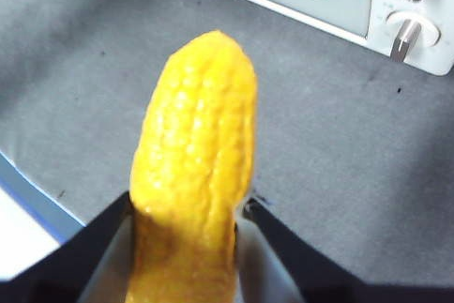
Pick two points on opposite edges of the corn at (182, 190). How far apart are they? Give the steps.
Real size: about 3.2 cm
Endpoints: (131, 184), (242, 198)
Size in pixels = sqrt((242 - 131)^2 + (198 - 184)^2) = 112 px
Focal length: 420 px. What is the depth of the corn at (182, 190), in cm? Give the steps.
Depth = focal length * real size / size in pixels = 420 * 3.2 / 112 = 12.0 cm
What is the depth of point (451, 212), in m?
0.32
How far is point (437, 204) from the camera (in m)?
0.33
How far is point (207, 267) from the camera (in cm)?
11.4
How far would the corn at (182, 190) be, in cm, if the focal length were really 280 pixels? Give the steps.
Depth = focal length * real size / size in pixels = 280 * 3.2 / 112 = 8.0 cm
